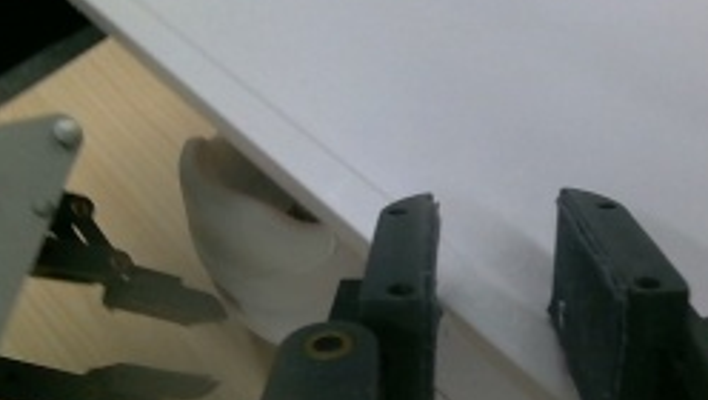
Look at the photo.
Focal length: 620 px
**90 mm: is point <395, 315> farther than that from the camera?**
No.

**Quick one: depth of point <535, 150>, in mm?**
Around 137 mm.

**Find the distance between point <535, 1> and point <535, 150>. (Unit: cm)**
The distance is about 5.0 cm.

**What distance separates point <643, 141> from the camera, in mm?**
134 mm or so.

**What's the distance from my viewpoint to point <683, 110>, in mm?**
Roughly 137 mm from the viewpoint.

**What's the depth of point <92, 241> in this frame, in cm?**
It's about 22.3 cm away.

